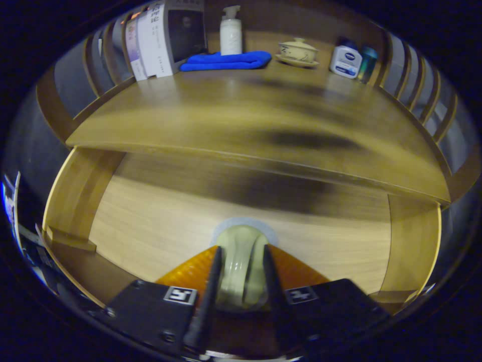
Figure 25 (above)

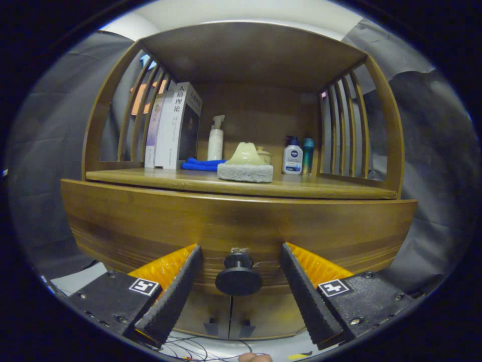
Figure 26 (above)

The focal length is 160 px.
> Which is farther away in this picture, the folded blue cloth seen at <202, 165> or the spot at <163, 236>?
The folded blue cloth seen at <202, 165>
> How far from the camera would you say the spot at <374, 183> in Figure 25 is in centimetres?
8.1 centimetres
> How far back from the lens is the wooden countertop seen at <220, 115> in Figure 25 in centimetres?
11.1 centimetres
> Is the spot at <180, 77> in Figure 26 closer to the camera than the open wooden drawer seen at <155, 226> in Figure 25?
No
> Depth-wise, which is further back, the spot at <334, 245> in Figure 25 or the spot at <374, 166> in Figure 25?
The spot at <334, 245> in Figure 25
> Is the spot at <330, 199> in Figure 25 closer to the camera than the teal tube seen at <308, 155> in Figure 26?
Yes
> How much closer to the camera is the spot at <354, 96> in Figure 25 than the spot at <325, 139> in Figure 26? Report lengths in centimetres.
31.3 centimetres
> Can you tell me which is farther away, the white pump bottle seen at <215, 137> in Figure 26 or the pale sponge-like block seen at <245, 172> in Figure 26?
The white pump bottle
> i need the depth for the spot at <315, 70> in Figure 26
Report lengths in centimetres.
32.5 centimetres
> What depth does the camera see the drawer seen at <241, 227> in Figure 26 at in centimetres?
14.2 centimetres
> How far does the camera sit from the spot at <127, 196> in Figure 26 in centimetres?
13.8 centimetres
